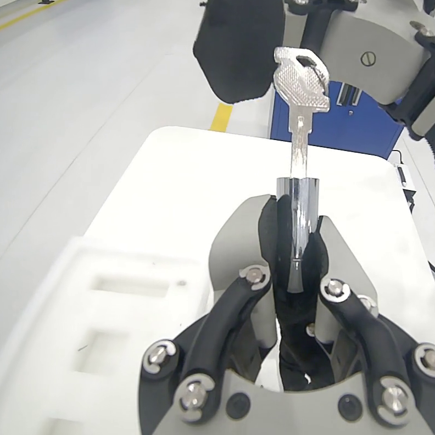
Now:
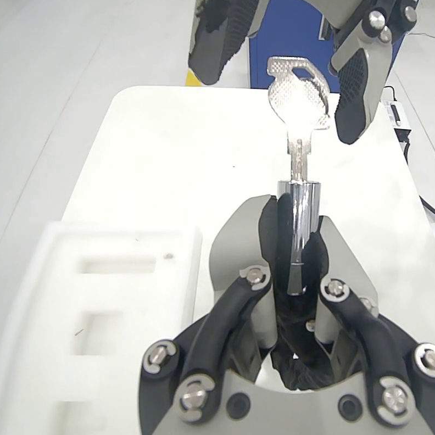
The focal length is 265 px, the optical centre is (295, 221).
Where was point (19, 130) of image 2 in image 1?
[47, 150]
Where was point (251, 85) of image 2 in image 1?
[271, 136]
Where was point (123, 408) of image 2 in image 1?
[114, 434]
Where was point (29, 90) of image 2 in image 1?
[64, 116]
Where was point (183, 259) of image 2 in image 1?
[195, 288]
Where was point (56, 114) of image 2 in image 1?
[85, 141]
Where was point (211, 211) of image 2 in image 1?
hidden
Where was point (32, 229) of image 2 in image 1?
[39, 244]
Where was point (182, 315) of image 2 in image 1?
hidden
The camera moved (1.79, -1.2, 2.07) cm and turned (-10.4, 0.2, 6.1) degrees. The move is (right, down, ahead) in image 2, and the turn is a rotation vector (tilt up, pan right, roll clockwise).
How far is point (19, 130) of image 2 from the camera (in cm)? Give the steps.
Same point in image 1: (47, 150)
Lens distortion: too large to triangulate
Estimated depth ≈ 119.7 cm
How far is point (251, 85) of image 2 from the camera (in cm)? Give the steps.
Same point in image 1: (271, 136)
Lens distortion: small
Corrected for the turn = (271, 136) rotated by (10.4, -0.2, -6.1) degrees = (256, 83)
Disparity in x = 256 - 251 = 5 px, too small to triangulate
Estimated depth ≈ 111.8 cm
